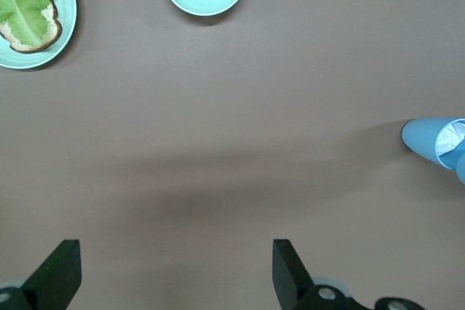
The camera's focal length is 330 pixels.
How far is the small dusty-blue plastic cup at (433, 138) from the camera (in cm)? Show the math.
True size: about 7.3 cm
Edge pixels: (433, 117), (433, 162)
Size in the image = 162 - 117 = 45 px
Distance from the camera = focal length * true size / size in the image = 330 * 7.3 / 45 = 53.5 cm
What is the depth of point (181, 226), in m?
0.607
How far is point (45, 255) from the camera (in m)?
0.618
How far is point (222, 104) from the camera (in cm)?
57.7
